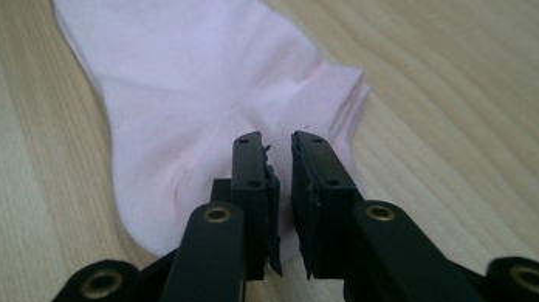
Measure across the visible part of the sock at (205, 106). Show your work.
Actual span ~ 10.3 cm
Endpoints: (106, 106), (366, 106)
Apparent span = 366 - 106 = 260 px
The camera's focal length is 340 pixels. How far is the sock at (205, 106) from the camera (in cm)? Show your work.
Depth = focal length * actual span / apparent span = 340 * 10.3 / 260 = 13.5 cm
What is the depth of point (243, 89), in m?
0.12
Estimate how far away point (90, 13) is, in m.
0.15
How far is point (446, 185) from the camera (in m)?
0.12
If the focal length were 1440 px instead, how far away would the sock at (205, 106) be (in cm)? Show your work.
Depth = focal length * actual span / apparent span = 1440 * 10.3 / 260 = 57.0 cm
